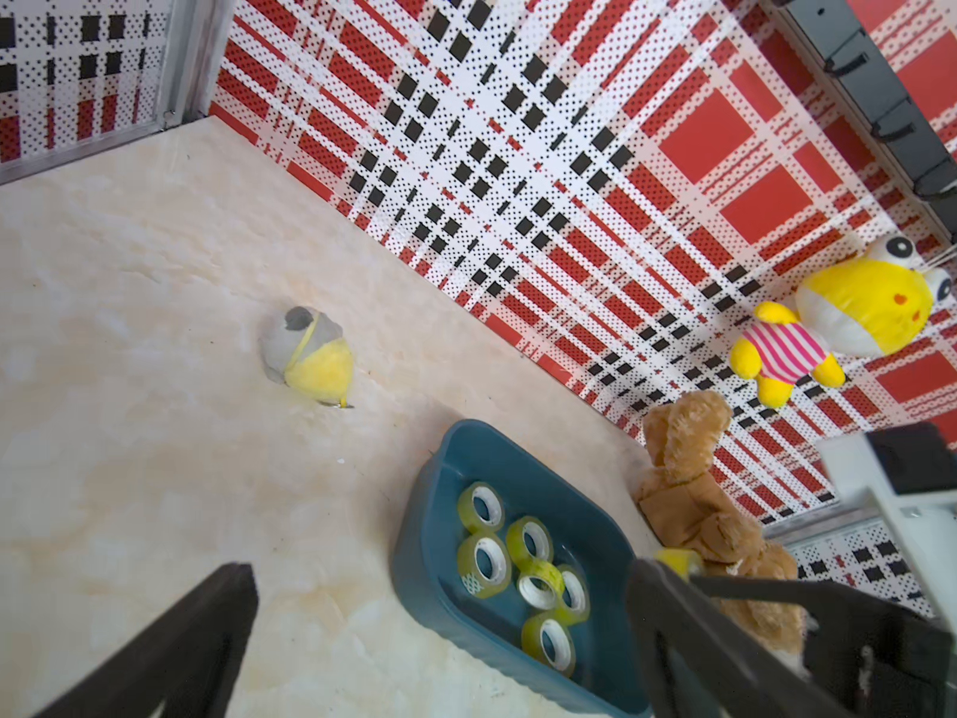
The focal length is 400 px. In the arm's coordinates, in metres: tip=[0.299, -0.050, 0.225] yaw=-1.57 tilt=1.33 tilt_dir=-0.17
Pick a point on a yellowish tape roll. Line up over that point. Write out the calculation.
Yellowish tape roll: at (546, 639)
Where the gripper would land: (207, 706)
Offset right in the picture ≈ 0.266 m
Offset up in the picture ≈ 0.062 m
Picture right, in the arm's axes = (cos(yaw), sin(yaw)) = (cos(-1.57), sin(-1.57)) = (0.001, -1.000)
Picture up, in the arm's axes = (-sin(yaw), cos(yaw)) = (1.000, 0.001)
Move = offset right · picture right + offset up · picture up = 0.266 · (0.001, -1.000) + 0.062 · (1.000, 0.001) = (0.062, -0.266) m
Target = tip + move = (0.299, -0.050) + (0.062, -0.266) = (0.361, -0.316) m
Length of the move = √(0.062² + (-0.266)²) = 0.273 m
Lined up before the move (within 0.02 m)? 0.273 ≥ 0.02, so no
